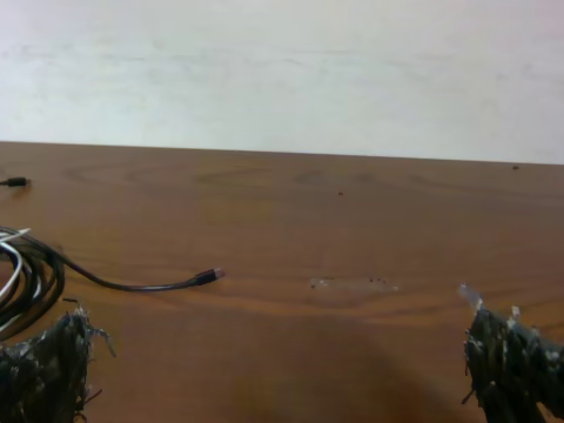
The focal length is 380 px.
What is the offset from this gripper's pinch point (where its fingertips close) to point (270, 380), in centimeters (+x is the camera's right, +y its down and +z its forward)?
(-0.5, 8.3, 17.0)

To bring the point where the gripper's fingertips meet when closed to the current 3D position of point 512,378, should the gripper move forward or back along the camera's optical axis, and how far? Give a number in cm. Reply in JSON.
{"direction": "back", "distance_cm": 2.1}

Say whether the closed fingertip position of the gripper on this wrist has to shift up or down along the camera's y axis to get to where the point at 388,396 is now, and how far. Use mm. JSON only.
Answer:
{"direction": "down", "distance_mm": 90}

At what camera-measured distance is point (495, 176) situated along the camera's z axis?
21.82 inches

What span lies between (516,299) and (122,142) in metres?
0.563

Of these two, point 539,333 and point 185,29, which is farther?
point 185,29

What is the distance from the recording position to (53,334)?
0.085m

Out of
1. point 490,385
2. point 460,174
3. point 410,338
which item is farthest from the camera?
point 460,174

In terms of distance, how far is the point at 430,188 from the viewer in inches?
20.30

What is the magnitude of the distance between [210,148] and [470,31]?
1.312 ft

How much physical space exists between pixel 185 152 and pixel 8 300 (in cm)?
34.3

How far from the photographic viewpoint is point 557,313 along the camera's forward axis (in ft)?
1.081

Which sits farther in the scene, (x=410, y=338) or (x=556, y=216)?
(x=556, y=216)

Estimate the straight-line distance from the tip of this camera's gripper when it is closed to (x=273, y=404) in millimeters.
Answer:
180

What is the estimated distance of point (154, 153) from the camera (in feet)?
1.913

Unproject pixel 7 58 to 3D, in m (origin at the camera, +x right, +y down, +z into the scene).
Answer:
(-0.406, -0.227, 0.544)

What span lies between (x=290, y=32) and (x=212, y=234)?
30.1 centimetres

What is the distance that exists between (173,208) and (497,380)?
1.345 ft

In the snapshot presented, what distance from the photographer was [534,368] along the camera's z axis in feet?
0.226

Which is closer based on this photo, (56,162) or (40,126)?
(56,162)

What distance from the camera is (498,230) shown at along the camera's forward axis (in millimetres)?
435

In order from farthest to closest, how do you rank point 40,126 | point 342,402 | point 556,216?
point 40,126, point 556,216, point 342,402

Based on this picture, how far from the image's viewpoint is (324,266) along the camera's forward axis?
37.1 cm

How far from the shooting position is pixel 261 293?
1.103ft

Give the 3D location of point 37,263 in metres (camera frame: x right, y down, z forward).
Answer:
(-0.222, 0.047, 0.336)

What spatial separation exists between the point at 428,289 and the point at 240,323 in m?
0.172

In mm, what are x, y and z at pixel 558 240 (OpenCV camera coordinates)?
(302, 31, 423)
